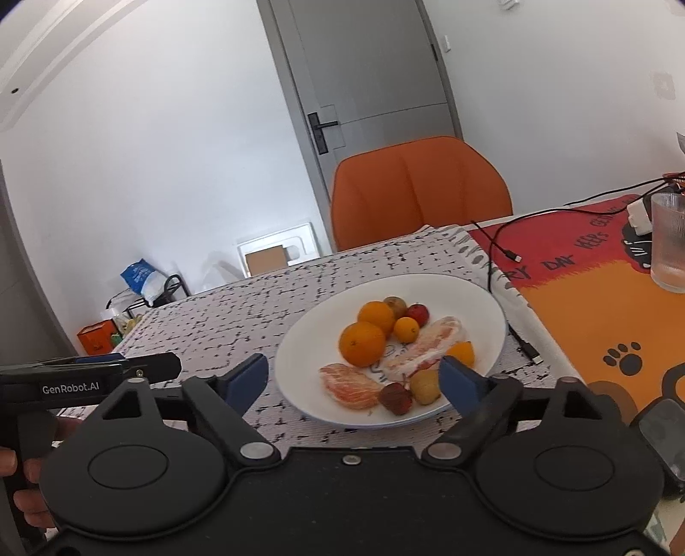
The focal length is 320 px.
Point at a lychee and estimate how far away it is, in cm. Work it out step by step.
Location: (395, 398)
Opposite edges: (387, 410), (405, 387)
Span in pixels = sqrt((405 - 387)**2 + (410 - 387)**2) = 29 px
Physical span ~ 2.1 cm
Depth = focal length * physical span / span in pixels = 320 * 2.1 / 29 = 23.2 cm
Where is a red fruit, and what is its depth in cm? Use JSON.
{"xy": [418, 313], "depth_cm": 31.0}
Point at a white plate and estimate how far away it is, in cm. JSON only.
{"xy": [480, 300], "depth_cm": 28.0}
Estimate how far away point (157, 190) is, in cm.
165.4
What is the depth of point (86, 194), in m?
1.588
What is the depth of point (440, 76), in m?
1.448
